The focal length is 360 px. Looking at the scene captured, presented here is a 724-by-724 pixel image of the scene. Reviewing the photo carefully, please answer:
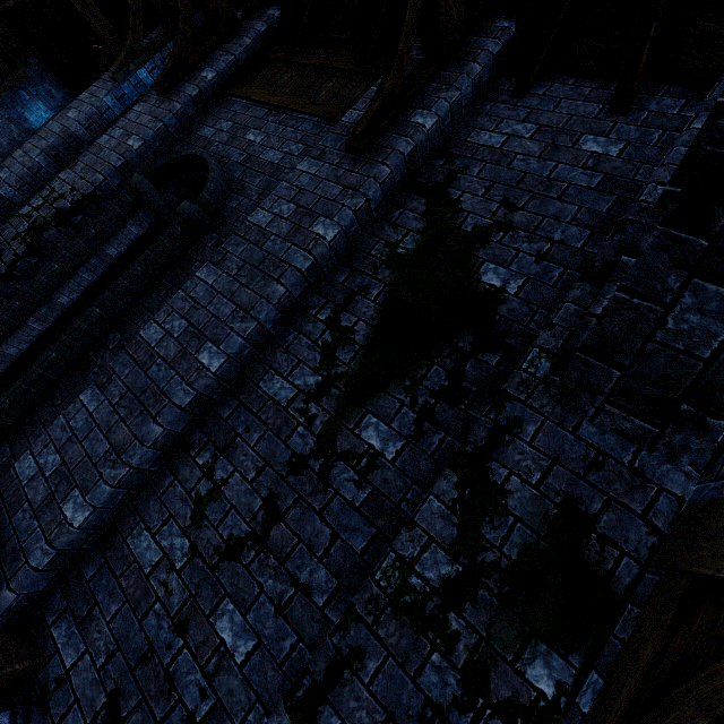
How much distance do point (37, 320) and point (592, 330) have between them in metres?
5.76

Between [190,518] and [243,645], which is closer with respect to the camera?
[243,645]

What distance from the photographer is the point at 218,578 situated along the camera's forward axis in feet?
8.17

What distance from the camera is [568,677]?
159 centimetres

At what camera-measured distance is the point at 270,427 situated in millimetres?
2869

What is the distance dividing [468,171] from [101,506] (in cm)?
422

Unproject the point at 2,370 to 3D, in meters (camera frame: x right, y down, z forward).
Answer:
(-4.36, 0.10, 4.39)

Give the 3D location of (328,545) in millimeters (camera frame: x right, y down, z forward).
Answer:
(-219, 1207, 2377)

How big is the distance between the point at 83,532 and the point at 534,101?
5475 millimetres

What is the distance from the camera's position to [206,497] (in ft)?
9.10

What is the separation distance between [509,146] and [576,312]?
2050 millimetres

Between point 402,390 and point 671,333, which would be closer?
point 671,333

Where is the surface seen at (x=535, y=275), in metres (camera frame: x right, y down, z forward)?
(1.32, -0.66, 2.76)

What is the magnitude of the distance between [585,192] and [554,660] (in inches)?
124

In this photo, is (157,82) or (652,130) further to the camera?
(157,82)

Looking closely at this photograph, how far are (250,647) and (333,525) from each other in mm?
867

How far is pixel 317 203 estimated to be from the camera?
338 centimetres

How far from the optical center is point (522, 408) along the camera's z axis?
6.92 ft

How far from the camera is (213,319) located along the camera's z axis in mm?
3139

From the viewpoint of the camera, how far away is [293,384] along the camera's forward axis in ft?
9.76

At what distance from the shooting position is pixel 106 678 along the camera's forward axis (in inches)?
95.6

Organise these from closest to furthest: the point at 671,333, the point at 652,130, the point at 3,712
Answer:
1. the point at 671,333
2. the point at 3,712
3. the point at 652,130

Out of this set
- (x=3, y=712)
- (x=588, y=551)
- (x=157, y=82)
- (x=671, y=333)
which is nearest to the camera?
(x=588, y=551)
